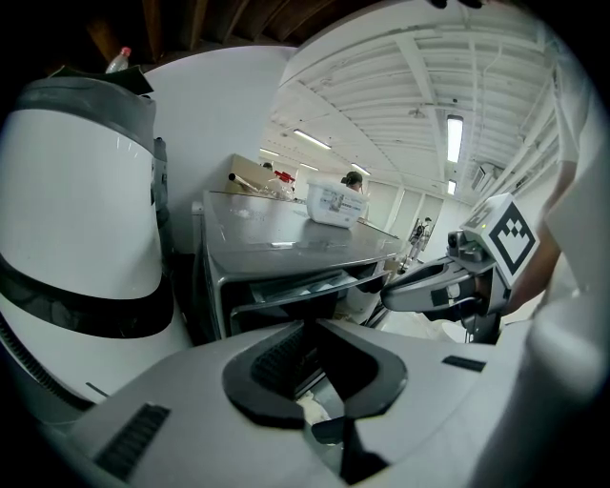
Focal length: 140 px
Say whether the point at (387,225) is located less than 10 m from the camera that shot this.
[A] No [B] Yes
B
Identify the one closer to the camera: the point at (231,206) or the detergent drawer at (286,286).
[A] the detergent drawer at (286,286) [B] the point at (231,206)
A
How far from the camera would you say the point at (417,158) is?
[A] 2.55 m [B] 4.66 m [C] 8.52 m
A
Which is farther away in this picture, the point at (388,165) or the point at (428,274)?
[A] the point at (428,274) [B] the point at (388,165)
B
